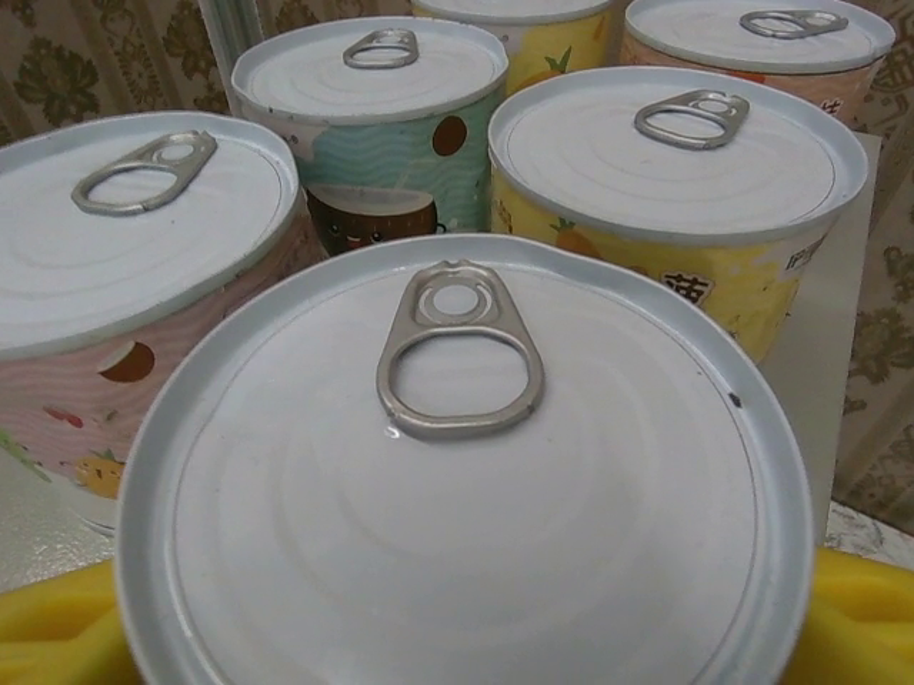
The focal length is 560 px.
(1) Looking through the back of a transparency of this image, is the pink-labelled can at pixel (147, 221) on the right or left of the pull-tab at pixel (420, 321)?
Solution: right
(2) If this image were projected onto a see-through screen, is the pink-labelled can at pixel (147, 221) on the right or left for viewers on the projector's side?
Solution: left
